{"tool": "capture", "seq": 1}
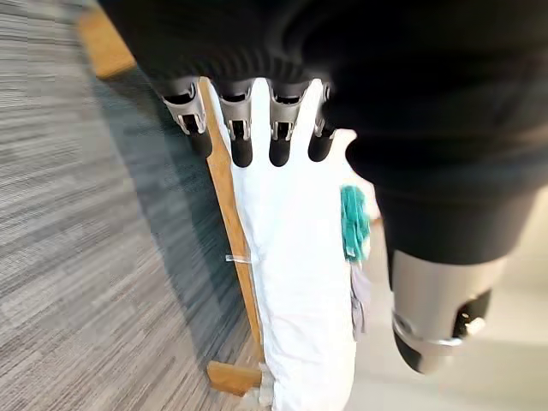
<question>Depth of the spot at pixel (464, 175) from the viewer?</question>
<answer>Roughly 0.061 m</answer>
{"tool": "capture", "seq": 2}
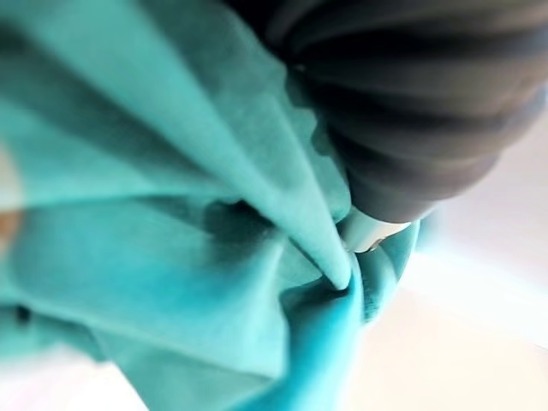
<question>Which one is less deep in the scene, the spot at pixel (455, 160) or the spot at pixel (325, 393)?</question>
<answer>The spot at pixel (455, 160)</answer>
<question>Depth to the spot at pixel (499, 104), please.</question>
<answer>Roughly 0.052 m</answer>
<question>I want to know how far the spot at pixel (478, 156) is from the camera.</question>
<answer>Roughly 0.062 m</answer>
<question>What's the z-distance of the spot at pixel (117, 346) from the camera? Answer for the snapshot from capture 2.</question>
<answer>Roughly 0.092 m</answer>
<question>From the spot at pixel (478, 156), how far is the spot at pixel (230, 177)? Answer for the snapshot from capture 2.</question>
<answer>Roughly 0.057 m</answer>
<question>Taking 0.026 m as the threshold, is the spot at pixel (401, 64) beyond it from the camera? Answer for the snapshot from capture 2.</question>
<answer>Yep</answer>
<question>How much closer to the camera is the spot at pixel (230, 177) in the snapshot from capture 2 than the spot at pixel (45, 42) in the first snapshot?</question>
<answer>0.542 m</answer>
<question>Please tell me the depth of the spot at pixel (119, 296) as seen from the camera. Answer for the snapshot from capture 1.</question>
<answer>Roughly 0.761 m</answer>
